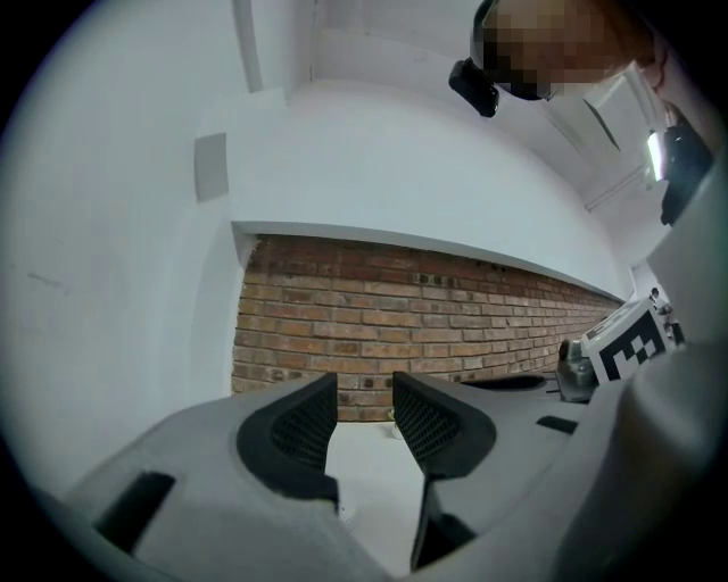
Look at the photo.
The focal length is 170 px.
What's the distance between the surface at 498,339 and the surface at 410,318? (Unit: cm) 47.6
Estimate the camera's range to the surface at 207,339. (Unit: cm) 40.7
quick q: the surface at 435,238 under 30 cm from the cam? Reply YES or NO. NO
